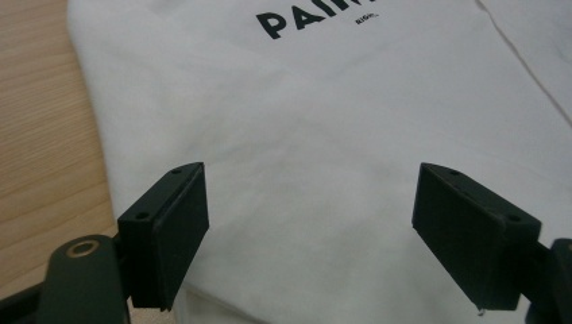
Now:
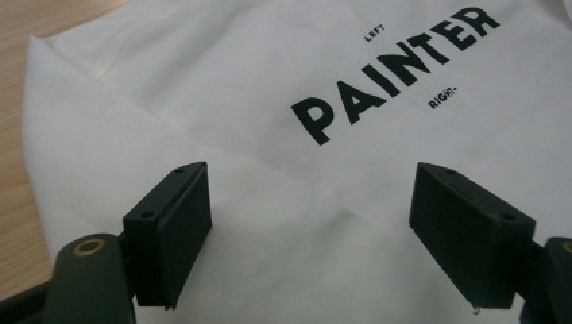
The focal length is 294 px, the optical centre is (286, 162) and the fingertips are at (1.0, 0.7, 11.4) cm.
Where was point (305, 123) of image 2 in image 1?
[265, 26]
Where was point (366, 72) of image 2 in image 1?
[313, 1]
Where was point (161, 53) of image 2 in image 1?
out of view
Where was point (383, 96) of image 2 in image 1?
[324, 16]
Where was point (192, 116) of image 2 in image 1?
[187, 20]
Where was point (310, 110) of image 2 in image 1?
[270, 19]
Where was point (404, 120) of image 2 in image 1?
[335, 29]
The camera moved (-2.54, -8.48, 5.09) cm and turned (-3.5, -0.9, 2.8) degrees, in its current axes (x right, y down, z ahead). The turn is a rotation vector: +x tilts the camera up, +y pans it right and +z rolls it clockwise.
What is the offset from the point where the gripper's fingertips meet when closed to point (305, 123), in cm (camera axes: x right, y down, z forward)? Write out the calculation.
Match in image 1: (265, 26)
Lens distortion: small
Corrected for the turn = (265, 26) rotated by (3.5, 0.9, -2.8) degrees = (262, 5)
Shift in y = 5 − 123 = -118 px
Pixels from centre = 5 − 162 = -157 px
Depth = (focal length × move down − pixels from centre × move ahead) / shift = (294 × (-8.48) − (-157) × 5.09) / (-118) = (-2493.12 − (-799.13)) / (-118) = -1693.99 / (-118) = 14.4 cm
Right of the camera = (x − centre x) × depth / focal length = (305 − 286) × 14.4 / 294 = 0.9 cm
Down from the camera = (y − centre y) × depth / focal length = (123 − 162) × 14.4 / 294 = -1.9 cm
Offset = (right, down, depth) − fingertips = (0.9, -1.9, 14.4) − (1.0, 0.7, 11.4) = (-0.1, -2.6, 3.0) cm
Would closing now pinch that exact spot? no
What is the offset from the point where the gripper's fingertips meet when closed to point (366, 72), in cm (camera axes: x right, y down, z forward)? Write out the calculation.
Match in image 1: (313, 1)
Lens distortion: small
Corrected for the turn = (313, 1) rotated by (3.5, 0.9, -2.8) degrees = (310, -25)
Shift in y = -25 − 72 = -97 px
Pixels from centre = -25 − 162 = -187 px
Depth = (focal length × move down − pixels from centre × move ahead) / shift = (294 × (-8.48) − (-187) × 5.09) / (-97) = (-2493.12 − (-951.83)) / (-97) = -1541.29 / (-97) = 15.9 cm
Right of the camera = (x − centre x) × depth / focal length = (366 − 286) × 15.9 / 294 = 4.3 cm
Down from the camera = (y − centre y) × depth / focal length = (72 − 162) × 15.9 / 294 = -4.9 cm
Offset = (right, down, depth) − fingertips = (4.3, -4.9, 15.9) − (1.0, 0.7, 11.4) = (3.3, -5.6, 4.5) cm
Would closing now pinch that exact spot? no
